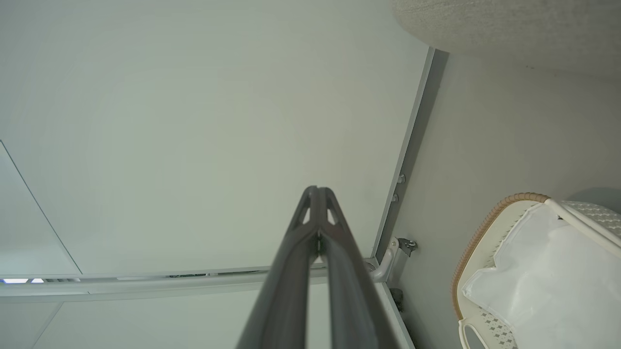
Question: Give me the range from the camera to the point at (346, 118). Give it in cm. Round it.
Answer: 69 cm

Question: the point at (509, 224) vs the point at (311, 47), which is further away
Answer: the point at (311, 47)

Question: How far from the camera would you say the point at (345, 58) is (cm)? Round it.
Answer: 61 cm

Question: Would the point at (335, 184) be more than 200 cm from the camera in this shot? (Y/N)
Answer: N

